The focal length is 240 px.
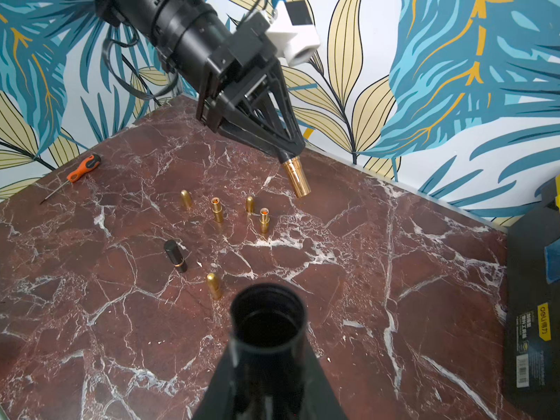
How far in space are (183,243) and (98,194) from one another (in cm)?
25.3

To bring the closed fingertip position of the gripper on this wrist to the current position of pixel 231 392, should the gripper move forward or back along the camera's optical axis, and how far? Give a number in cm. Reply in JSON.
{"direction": "back", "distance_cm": 3.0}

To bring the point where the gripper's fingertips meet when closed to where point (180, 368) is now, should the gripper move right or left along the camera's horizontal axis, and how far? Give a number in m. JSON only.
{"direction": "left", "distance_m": 0.143}

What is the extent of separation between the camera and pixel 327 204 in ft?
1.799

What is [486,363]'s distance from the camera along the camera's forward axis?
38.4 centimetres

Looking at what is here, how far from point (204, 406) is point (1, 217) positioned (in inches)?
28.06

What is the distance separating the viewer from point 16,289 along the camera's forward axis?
15.33 inches

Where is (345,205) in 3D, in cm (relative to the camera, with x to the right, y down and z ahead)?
(14.8, -1.0, 55.0)

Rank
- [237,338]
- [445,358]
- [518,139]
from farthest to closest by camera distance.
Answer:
[518,139] > [445,358] > [237,338]

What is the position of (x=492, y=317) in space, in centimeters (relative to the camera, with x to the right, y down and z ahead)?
(36.0, 17.1, 42.7)

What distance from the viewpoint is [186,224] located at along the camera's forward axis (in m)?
0.491

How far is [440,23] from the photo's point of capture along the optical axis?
0.411m

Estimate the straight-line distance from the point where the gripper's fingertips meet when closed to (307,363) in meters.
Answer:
0.025

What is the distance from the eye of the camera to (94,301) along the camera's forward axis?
389 mm

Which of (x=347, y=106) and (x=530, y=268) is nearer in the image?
(x=530, y=268)

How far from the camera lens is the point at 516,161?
0.483 metres

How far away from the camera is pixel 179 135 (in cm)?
66.4

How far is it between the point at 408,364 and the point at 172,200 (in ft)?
1.718

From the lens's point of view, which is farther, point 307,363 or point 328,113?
point 328,113

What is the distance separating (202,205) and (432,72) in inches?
20.44

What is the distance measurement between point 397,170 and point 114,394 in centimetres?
69.0

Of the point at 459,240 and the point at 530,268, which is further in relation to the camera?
the point at 459,240

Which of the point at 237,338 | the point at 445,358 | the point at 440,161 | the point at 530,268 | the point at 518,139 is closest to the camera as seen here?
the point at 237,338

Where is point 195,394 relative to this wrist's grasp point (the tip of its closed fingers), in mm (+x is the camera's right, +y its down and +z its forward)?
(-116, 194, 234)

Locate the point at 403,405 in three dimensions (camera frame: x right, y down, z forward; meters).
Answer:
(0.171, 0.255, 0.345)

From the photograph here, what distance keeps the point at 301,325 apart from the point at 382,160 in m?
0.619

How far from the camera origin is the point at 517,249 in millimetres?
469
